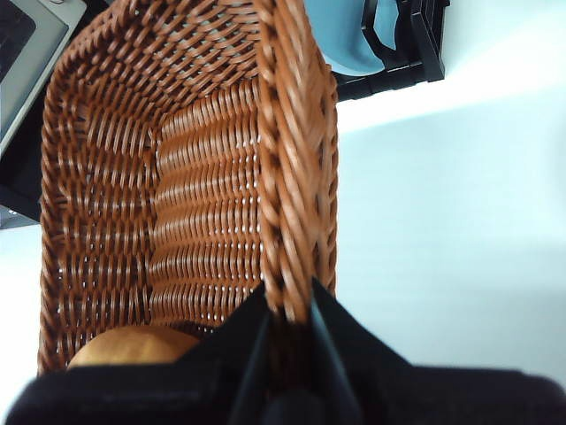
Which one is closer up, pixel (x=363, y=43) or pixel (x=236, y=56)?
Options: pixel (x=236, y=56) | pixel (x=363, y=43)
pixel (x=236, y=56)
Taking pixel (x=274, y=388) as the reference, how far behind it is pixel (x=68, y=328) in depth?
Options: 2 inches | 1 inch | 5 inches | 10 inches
5 inches
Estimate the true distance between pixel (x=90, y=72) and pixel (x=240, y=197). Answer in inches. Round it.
5 inches
